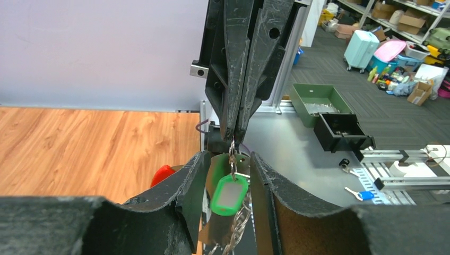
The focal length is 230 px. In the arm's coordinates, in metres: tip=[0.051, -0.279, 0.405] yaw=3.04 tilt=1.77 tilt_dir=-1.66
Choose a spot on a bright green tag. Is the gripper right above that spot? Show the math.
Bright green tag: at (224, 203)
Spot straight below the gripper: below the picture
Offset right in the picture ≈ 0.001 m
Offset up in the picture ≈ -0.013 m (measured in the arm's xy plane; from this camera angle, the point appears above the landing spot)
Picture right, in the arm's axes = (cos(yaw), sin(yaw)) = (cos(3.04), sin(3.04)) = (-0.995, 0.101)
Picture up, in the arm's axes = (-sin(yaw), cos(yaw)) = (-0.101, -0.995)
Move = offset right × picture right + offset up × picture up = 0.001 × (-0.995, 0.101) + (-0.013) × (-0.101, -0.995) = (0.000, 0.013) m
New position = tip + move = (0.051, -0.279) + (0.000, 0.013) = (0.051, -0.266) m
Distance to move = √(0.000² + 0.013²) = 0.013 m
Lined up (within 0.02 m)? 0.013 < 0.02, so yes
